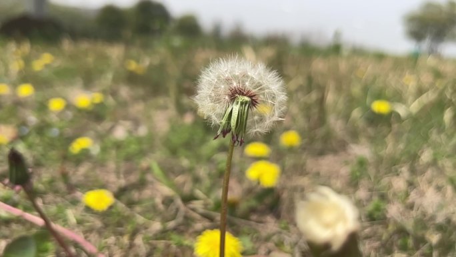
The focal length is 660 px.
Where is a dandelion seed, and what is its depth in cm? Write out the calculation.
Location: (241, 97)
Edges: (198, 85), (285, 109)
Apparent size = √((285 - 198)² + (109 - 85)²) = 90 px
Actual size ≈ 4.1 cm
Distance from the camera = focal length · actual size / apparent size = 660 · 4.1 / 90 = 30.1 cm
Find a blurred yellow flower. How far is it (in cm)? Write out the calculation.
Location: (327, 217)
Edges: (296, 204), (357, 231)
Apparent size = √((357 - 296)² + (231 - 204)²) = 67 px
Actual size ≈ 2.7 cm
Distance from the camera = focal length · actual size / apparent size = 660 · 2.7 / 67 = 26.6 cm
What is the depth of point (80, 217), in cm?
39.9
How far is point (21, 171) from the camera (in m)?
0.297
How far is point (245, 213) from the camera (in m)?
0.413
